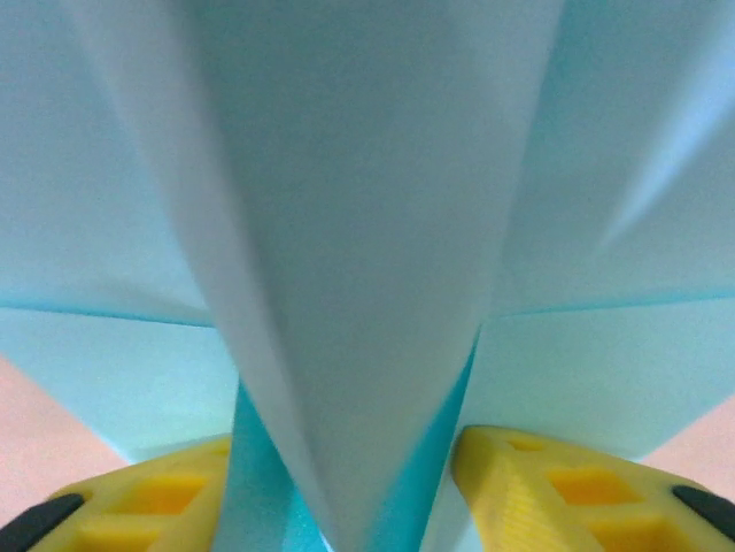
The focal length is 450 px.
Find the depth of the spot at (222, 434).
8.8 centimeters

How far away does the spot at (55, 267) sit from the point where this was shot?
7.6 centimeters

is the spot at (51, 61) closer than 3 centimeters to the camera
nope

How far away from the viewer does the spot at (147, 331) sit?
8.0 centimeters

